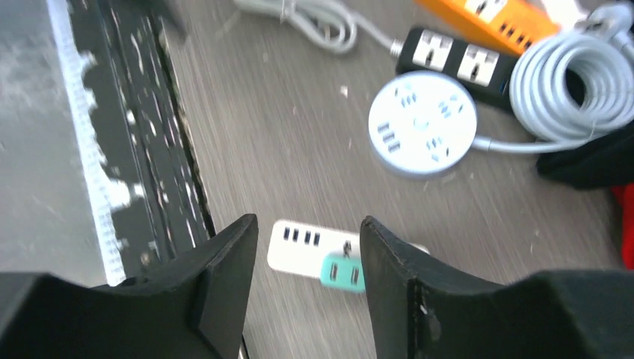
What horizontal direction, left or right, takes the yellow plug seen at (505,25) to the white power strip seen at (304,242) in this picture?
a: right
b: left
Answer: b
On the screen, to get to the yellow plug seen at (505,25), which vertical direction does the teal plug seen at (342,271) need to take?
a: down
b: up
Answer: b
To end up at the teal plug seen at (342,271), should the yellow plug seen at (505,25) be nudged left or right?
a: right
b: left
Answer: b
On the screen, to get to the white power strip, which vertical direction does the yellow plug seen at (505,25) need to take?
a: down
b: up
Answer: a
